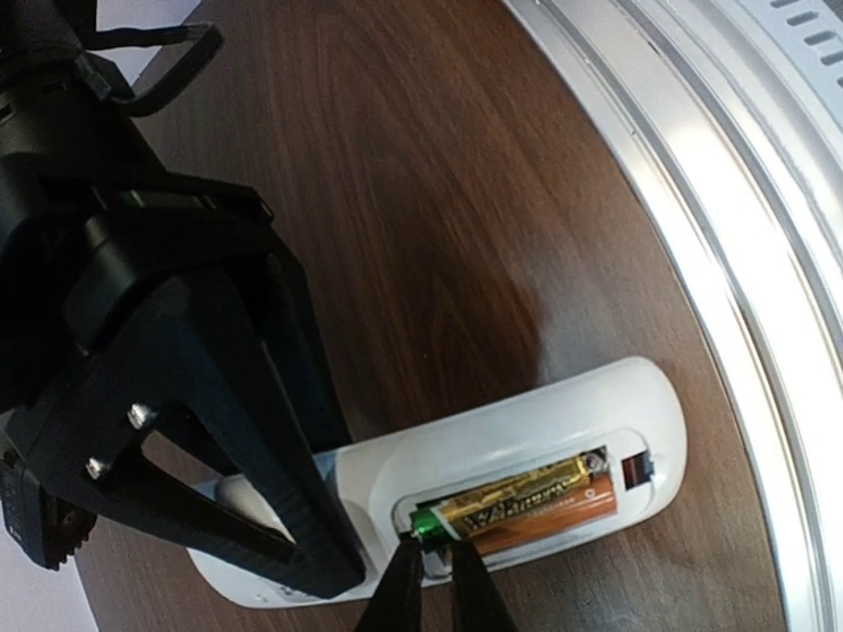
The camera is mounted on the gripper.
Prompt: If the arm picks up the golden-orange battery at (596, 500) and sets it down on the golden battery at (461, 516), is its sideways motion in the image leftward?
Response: yes

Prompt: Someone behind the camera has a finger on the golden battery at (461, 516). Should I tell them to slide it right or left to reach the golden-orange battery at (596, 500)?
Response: right

